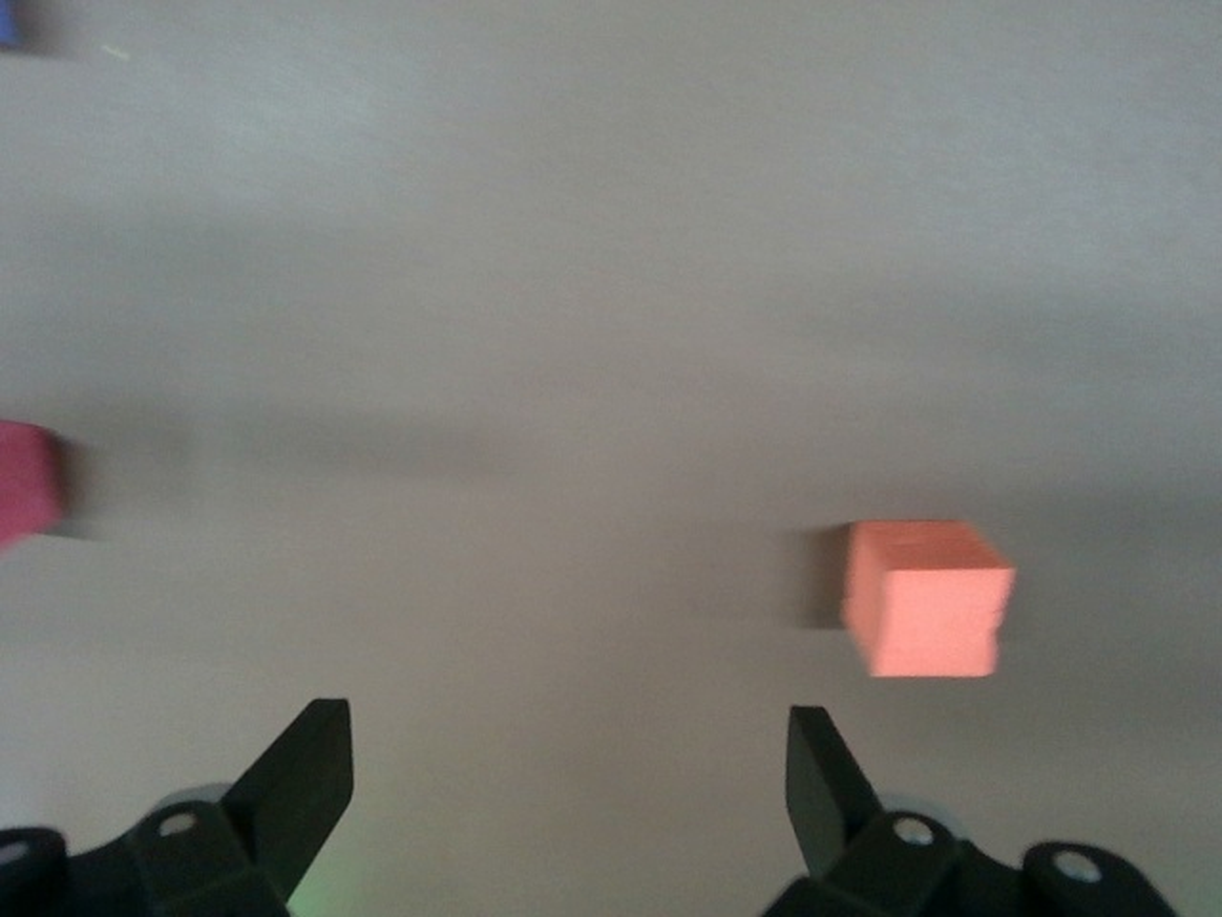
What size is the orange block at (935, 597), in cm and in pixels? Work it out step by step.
Physical span ≈ 8.3 cm
Edges: (846, 597), (1007, 597)
Span in pixels = 1007 − 846 = 161 px
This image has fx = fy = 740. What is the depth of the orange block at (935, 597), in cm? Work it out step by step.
Depth = focal length × physical span / span in pixels = 740 × 8.3 / 161 = 38.1 cm
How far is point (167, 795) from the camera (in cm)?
50.4
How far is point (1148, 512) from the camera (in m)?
0.404
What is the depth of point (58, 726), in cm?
48.9
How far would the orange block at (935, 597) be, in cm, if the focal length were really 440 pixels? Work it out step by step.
Depth = focal length × physical span / span in pixels = 440 × 8.3 / 161 = 22.7 cm
